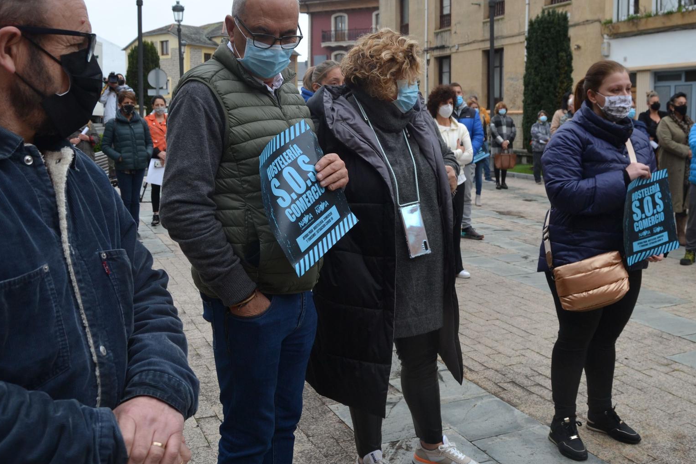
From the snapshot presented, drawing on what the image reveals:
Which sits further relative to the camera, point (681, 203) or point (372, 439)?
point (681, 203)

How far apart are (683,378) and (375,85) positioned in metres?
3.17

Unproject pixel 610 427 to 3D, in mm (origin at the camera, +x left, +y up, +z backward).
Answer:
(-1417, -1057, -4114)

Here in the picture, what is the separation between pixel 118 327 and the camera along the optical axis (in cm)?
165

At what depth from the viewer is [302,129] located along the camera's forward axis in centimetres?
271

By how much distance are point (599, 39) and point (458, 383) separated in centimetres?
2091

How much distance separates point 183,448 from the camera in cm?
163

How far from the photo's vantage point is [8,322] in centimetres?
141

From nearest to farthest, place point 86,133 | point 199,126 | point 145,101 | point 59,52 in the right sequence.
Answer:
point 59,52 < point 199,126 < point 86,133 < point 145,101

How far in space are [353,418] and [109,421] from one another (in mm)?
2192

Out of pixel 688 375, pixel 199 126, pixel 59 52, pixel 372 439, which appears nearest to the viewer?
pixel 59 52

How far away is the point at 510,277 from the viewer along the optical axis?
27.2 ft

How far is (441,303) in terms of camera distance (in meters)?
3.49

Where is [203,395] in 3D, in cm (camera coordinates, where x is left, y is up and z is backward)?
(89, -101, -478)

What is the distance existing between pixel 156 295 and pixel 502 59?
28.2 m

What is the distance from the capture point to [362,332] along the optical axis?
3210 mm

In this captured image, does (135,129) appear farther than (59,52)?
Yes

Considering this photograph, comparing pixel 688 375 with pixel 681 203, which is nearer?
pixel 688 375

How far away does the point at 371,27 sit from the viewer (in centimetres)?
5258

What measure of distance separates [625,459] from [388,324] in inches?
62.7

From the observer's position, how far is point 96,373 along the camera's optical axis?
1.58 metres

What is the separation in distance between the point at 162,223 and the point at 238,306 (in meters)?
0.38

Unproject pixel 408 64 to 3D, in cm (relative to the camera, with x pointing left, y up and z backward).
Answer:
(-27, 74, -333)
